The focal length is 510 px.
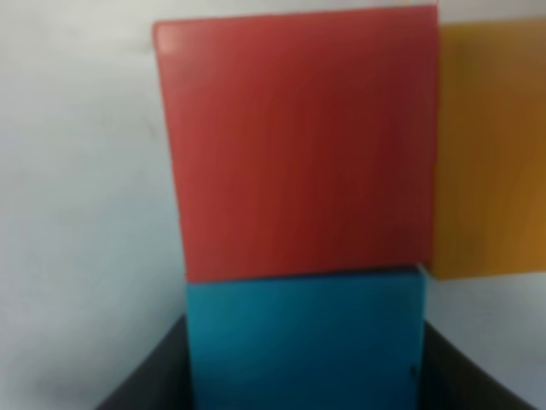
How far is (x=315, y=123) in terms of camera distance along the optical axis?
3.31 inches

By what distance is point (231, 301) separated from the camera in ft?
0.303

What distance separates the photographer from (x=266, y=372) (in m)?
0.095

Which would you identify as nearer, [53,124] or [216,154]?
[216,154]

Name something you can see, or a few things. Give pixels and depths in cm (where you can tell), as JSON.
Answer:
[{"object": "red block", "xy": [299, 142], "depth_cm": 8.5}, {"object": "blue block", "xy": [302, 337], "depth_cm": 9.3}, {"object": "orange block", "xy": [490, 145]}]

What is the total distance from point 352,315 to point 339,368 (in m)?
0.011

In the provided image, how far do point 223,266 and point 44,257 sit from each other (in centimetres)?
4.9

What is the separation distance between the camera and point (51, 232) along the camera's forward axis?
11.4 centimetres

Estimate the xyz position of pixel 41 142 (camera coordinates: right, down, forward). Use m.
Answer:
(-0.048, -0.014, 0.108)

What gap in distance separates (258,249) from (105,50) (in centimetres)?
5.2

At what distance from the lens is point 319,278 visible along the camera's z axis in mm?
91

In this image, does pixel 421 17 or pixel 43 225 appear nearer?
pixel 421 17

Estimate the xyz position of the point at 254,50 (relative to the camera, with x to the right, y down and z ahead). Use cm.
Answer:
(-0.3, -2.4, 8.0)

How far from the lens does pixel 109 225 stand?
0.377ft

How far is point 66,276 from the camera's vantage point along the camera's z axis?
118mm

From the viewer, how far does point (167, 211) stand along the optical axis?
11.5cm

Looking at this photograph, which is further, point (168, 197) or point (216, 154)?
point (168, 197)
